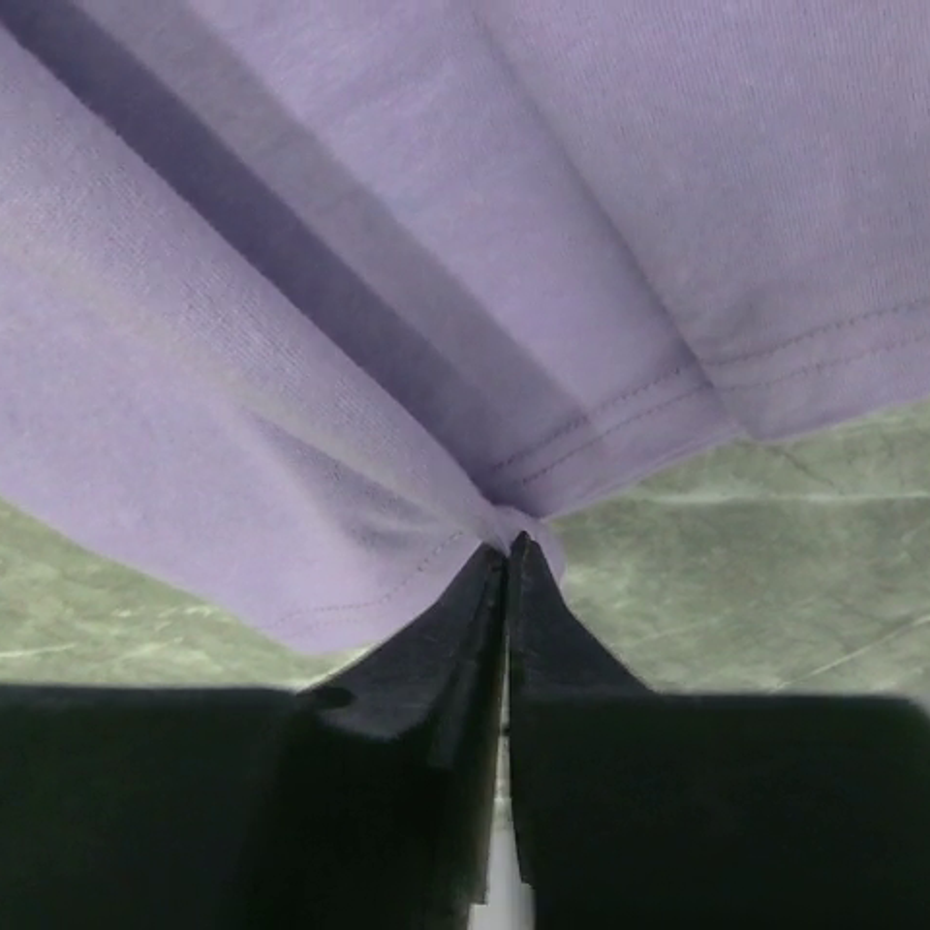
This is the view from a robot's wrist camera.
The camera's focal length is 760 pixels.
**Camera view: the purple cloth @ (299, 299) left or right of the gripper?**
left

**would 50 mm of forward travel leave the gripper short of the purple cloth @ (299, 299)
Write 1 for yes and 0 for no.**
0

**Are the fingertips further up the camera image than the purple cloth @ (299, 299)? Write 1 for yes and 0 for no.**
0

